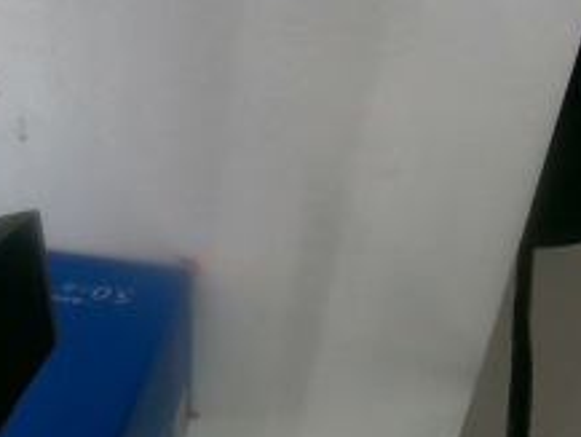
i need the depth for the spot at x=400, y=301
1) 18.0 inches 2) 10.8 inches
2
From where this photo was taken, how far away is the spot at x=550, y=172?
1) 14.8 inches 2) 32.2 inches 3) 151.8 inches 4) 69.9 inches
1
What distance is there between the spot at x=327, y=256 and the spot at x=400, y=301?
1) 1.0 inches 2) 0.7 inches 3) 1.6 inches 4) 2.5 inches
3
Taking 20 inches as the threshold, is the spot at x=327, y=256 beyond it from the camera?
1) No 2) Yes
1
Estimate the distance that separates the spot at x=502, y=229 and the spot at x=550, y=172.
1) 3.5 inches 2) 5.8 inches 3) 15.8 inches 4) 9.6 inches
2
How much distance separates the camera from the spot at x=156, y=180?
1) 10.0 inches 2) 2.3 inches 3) 4.8 inches
1
